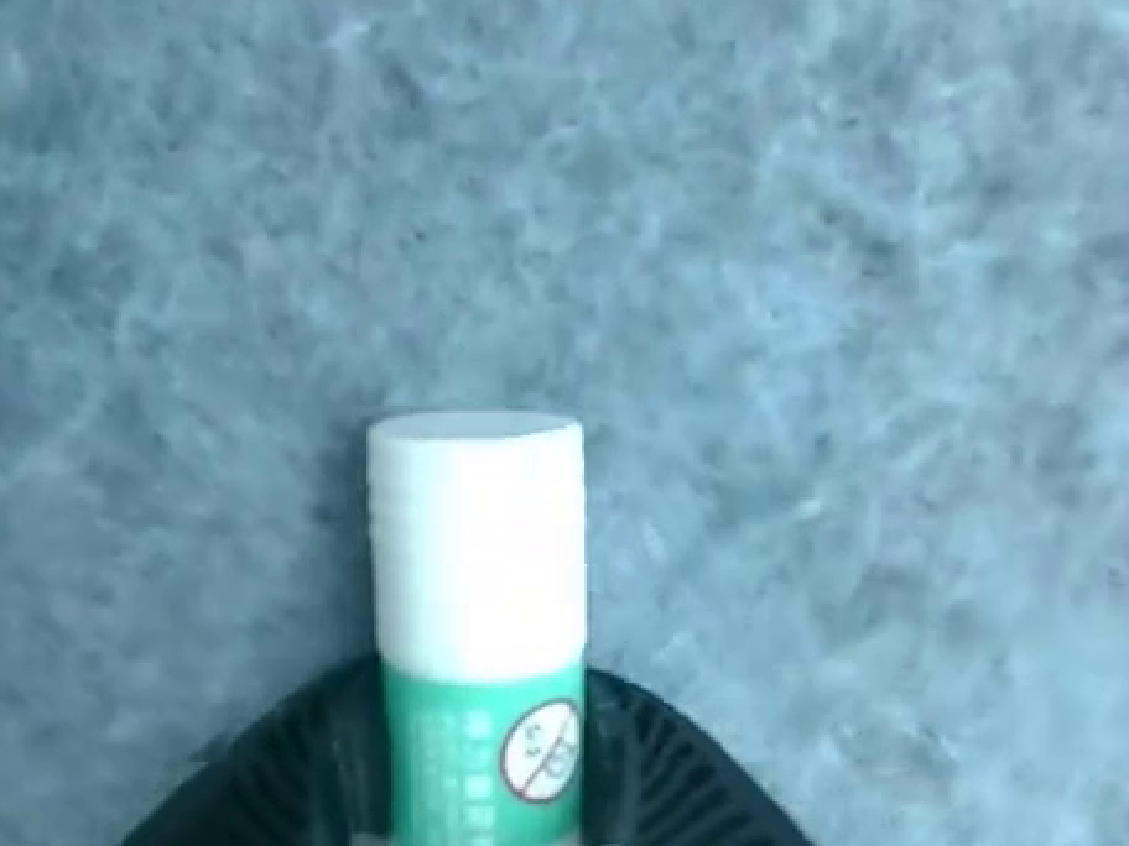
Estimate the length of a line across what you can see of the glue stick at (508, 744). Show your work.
Real span ≈ 1.8 cm
Endpoints: (395, 747), (580, 743)
Span in pixels = √((580 - 395)² + (747 - 743)²) = 185 px
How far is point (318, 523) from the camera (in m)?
0.113
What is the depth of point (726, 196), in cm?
10.4
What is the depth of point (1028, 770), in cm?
12.3
